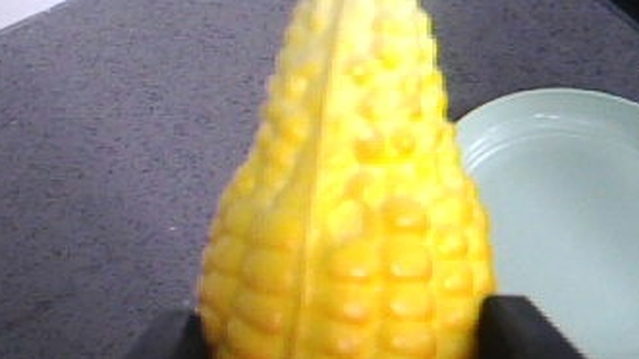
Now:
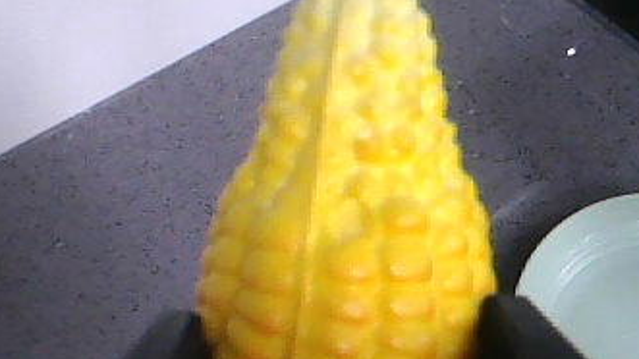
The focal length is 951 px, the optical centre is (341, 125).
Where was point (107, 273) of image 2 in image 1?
[56, 148]
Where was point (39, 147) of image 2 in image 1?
[1, 41]
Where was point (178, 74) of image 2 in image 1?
out of view
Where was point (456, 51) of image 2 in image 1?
out of view
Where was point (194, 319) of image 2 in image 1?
on the gripper
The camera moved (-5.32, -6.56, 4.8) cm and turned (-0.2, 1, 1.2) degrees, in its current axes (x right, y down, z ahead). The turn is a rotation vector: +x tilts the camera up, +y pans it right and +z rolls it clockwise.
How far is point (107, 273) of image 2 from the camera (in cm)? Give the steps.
Same point in image 1: (56, 148)
Lens distortion: small
Without the rotation = (56, 148) rotated by (0.2, -1, -1.2) degrees = (38, 151)
Parallax in y = 151 - 273 = -122 px
Pixels from centre = 151 - 125 = 26 px
Depth = (focal length × move down - pixels from centre × move ahead) / parallax = (951 × (-6.56) - 26 × 4.8) / (-122) = (-6238.56 - 124.8) / (-122) = -6363.36 / (-122) = 52.2 cm
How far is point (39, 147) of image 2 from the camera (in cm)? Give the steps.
Same point in image 1: (1, 41)
Lens distortion: small
Without the rotation = (1, 41) rotated by (0.2, -1, -1.2) degrees = (-20, 44)
Parallax in y = 44 - 147 = -103 px
Pixels from centre = 44 - 125 = -81 px
Depth = (focal length × move down - pixels from centre × move ahead) / parallax = (951 × (-6.56) - (-81) × 4.8) / (-103) = (-6238.56 - (-388.8)) / (-103) = -5849.76 / (-103) = 56.8 cm
